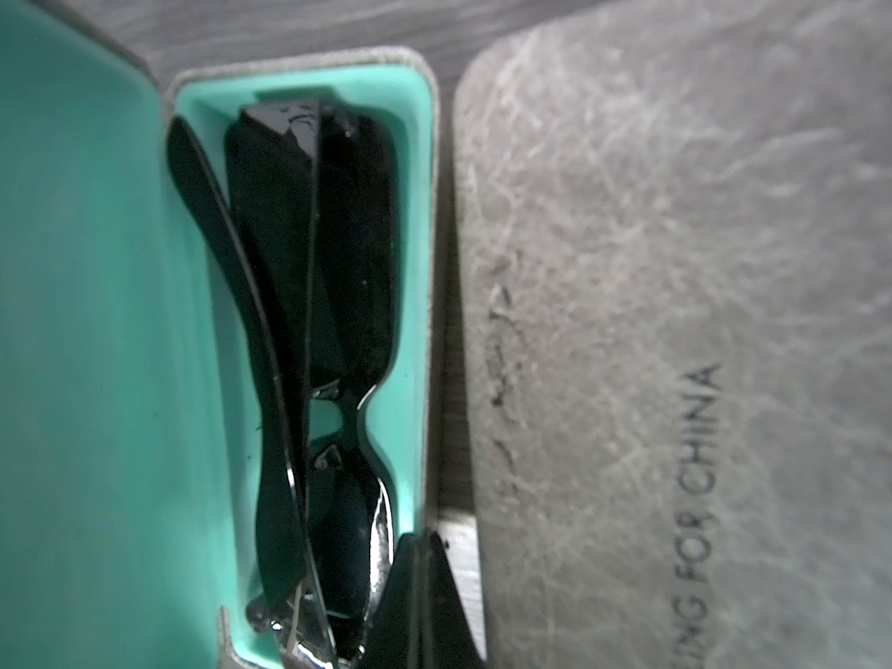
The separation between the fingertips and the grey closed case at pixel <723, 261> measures eight centimetres.
